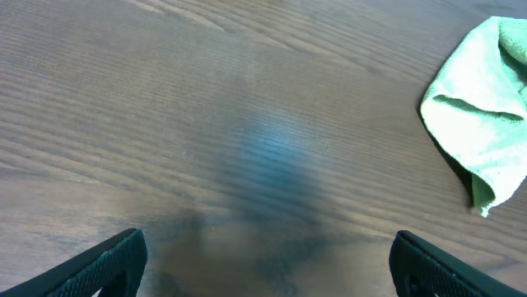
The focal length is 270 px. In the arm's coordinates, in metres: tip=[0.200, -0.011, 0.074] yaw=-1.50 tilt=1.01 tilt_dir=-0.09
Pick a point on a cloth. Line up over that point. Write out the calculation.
Cloth: at (486, 131)
Going straight down, the gripper lands at: (229, 270)
Offset right in the picture ≈ 0.268 m
Offset up in the picture ≈ 0.144 m
Picture right, in the arm's axes = (cos(yaw), sin(yaw)) = (cos(-1.50), sin(-1.50)) = (0.071, -0.997)
Picture up, in the arm's axes = (-sin(yaw), cos(yaw)) = (0.997, 0.071)
Move = offset right × picture right + offset up × picture up = 0.268 × (0.071, -0.997) + 0.144 × (0.997, 0.071) = (0.163, -0.257) m
New position = tip + move = (0.200, -0.011) + (0.163, -0.257) = (0.363, -0.268) m
Distance to move = √(0.163² + (-0.257)²) = 0.304 m
Already lined up (within 0.02 m)? 0.304 ≥ 0.02, so no
